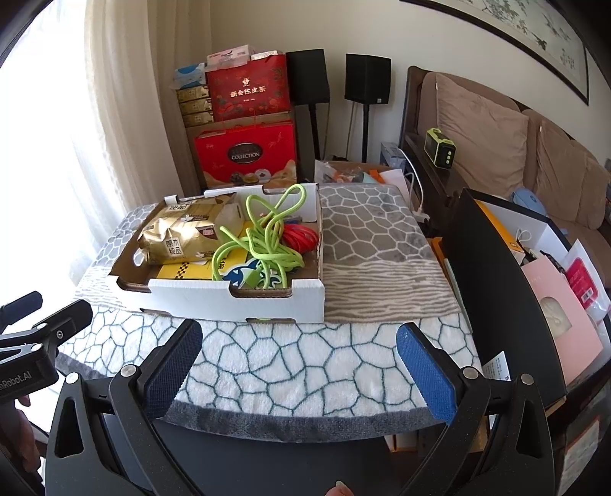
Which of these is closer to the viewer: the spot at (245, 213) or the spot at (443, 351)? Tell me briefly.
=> I'd say the spot at (443, 351).
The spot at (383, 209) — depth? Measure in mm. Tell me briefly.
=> 375 millimetres from the camera.
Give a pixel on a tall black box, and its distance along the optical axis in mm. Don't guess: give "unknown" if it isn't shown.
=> (493, 290), 209 millimetres
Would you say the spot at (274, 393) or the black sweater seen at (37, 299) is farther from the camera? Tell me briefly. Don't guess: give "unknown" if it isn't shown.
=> unknown
